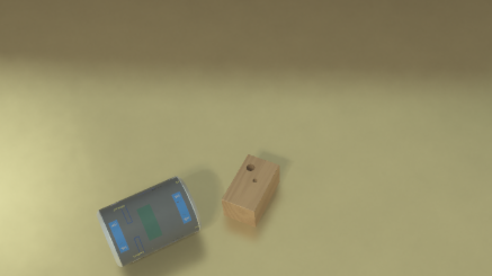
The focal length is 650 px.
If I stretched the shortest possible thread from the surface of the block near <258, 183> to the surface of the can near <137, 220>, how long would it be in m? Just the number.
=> 0.035
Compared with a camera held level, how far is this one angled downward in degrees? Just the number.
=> 51
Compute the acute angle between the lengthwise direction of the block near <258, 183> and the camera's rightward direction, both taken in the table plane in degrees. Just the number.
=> 64
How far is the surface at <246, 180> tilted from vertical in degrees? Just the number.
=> 90
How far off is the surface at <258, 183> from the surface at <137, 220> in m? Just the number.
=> 0.160
